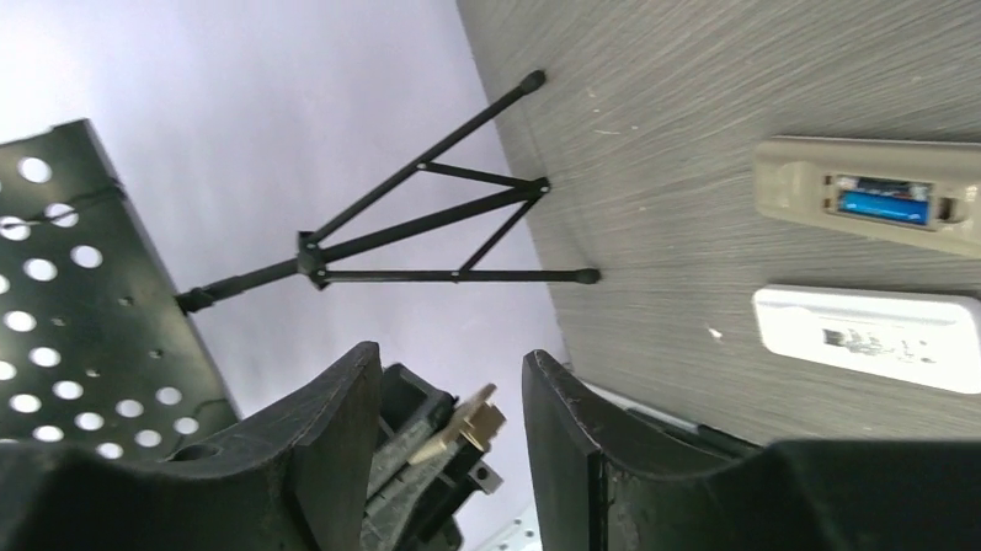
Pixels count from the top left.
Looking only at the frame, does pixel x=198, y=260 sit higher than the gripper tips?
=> Yes
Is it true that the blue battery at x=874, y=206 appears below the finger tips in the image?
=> No
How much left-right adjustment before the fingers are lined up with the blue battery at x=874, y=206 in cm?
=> Right: 21.3 cm
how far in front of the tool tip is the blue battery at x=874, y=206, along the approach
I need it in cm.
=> 12.5 cm
